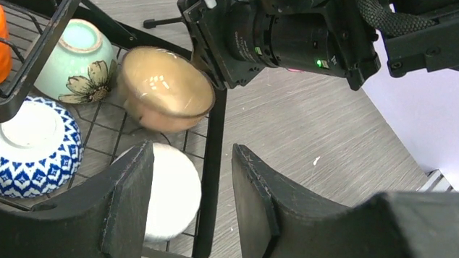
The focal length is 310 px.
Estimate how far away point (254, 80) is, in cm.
60.3
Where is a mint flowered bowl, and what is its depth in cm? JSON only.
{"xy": [76, 78], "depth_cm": 37.8}
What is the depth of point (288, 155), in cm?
54.3
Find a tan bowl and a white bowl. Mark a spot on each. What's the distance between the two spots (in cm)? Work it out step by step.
Tan bowl: at (166, 90), depth ~ 44.0 cm
White bowl: at (174, 204), depth ~ 32.8 cm
Offset in the image plane ~ 12.8 cm
Depth offset = 44.0 - 32.8 = 11.2 cm
Total distance = sqrt(offset in the image plane**2 + depth offset**2) = sqrt(12.8**2 + 11.2**2) = 17.0 cm
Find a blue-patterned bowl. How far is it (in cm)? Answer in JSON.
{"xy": [27, 149], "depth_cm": 30.1}
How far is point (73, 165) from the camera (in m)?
0.344
